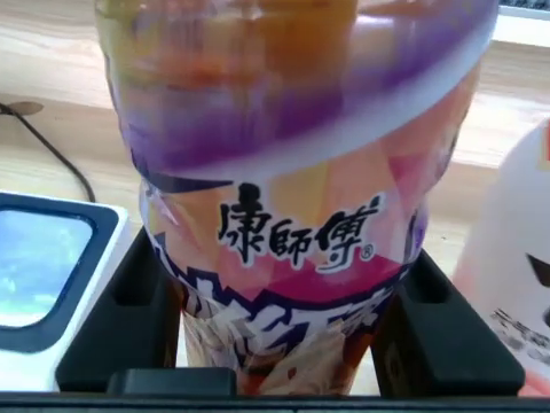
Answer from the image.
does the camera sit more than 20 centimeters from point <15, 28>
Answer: yes
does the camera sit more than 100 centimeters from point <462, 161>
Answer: no
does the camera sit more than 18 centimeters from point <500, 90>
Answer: yes
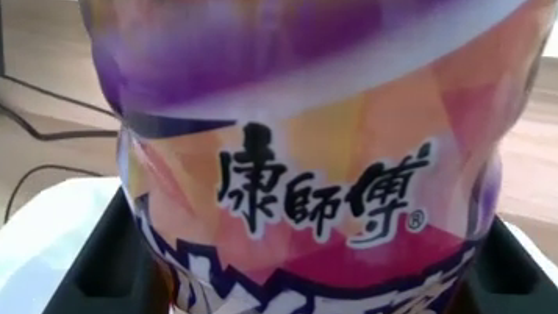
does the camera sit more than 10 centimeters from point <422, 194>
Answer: no
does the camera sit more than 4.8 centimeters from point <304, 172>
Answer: yes
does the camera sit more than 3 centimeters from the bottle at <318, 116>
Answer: yes
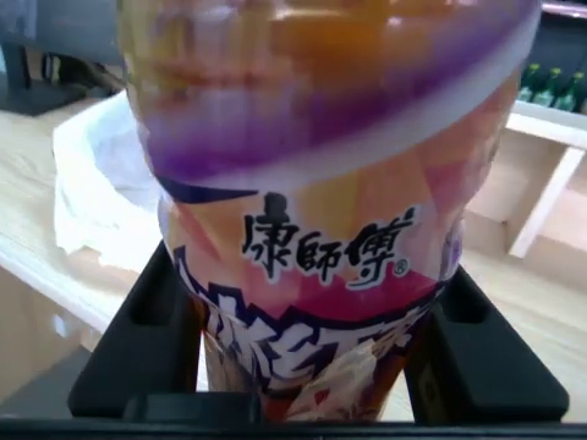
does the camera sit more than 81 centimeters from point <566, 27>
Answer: yes
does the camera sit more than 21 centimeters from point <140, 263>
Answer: yes
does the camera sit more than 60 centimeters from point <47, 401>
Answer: yes
